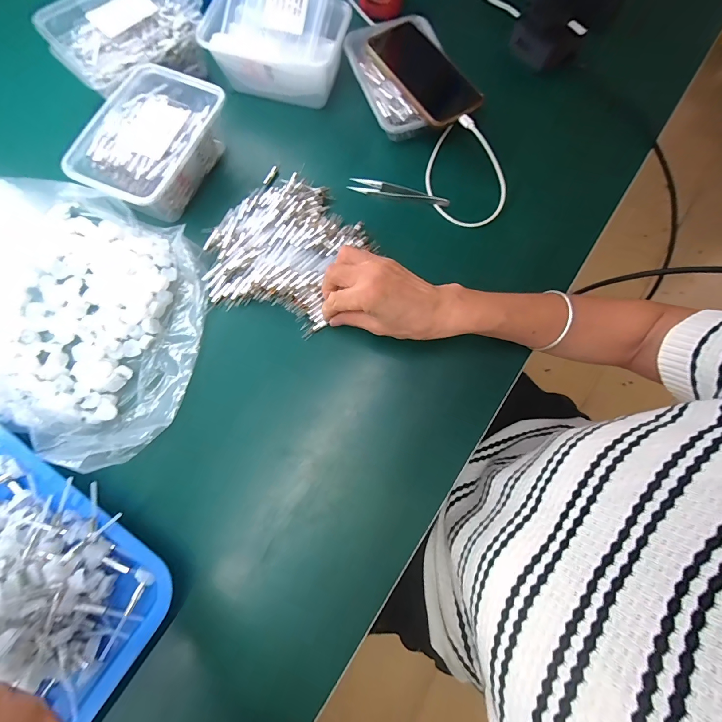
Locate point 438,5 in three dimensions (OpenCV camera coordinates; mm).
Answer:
(117, -535, 520)

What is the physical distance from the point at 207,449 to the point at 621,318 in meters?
0.422

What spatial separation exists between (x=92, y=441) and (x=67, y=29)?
0.503 m

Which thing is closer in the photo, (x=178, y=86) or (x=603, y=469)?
(x=603, y=469)

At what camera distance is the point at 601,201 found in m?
0.484

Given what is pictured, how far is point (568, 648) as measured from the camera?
0.199 meters

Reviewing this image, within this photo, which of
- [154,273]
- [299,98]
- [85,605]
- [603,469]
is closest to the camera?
[603,469]

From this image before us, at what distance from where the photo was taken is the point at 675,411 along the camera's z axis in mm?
261

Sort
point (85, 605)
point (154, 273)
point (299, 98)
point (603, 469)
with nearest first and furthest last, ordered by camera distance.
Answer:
point (603, 469)
point (85, 605)
point (154, 273)
point (299, 98)

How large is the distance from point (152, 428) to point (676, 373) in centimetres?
47.6

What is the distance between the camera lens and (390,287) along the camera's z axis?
317 mm

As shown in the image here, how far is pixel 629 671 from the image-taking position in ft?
0.569

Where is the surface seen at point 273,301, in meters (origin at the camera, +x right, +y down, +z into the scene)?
(-0.098, -0.067, 0.388)

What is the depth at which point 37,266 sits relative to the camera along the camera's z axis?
401 mm

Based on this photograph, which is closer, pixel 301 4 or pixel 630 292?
pixel 301 4

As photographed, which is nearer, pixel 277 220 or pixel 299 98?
pixel 277 220

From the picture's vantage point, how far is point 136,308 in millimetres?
385

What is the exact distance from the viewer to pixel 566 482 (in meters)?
0.265

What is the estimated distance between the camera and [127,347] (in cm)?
37.6

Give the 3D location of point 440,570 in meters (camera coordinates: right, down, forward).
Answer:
(0.091, 0.240, 0.396)

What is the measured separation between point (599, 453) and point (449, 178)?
1.240 feet

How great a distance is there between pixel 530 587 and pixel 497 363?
204 mm

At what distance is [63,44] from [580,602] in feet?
2.500
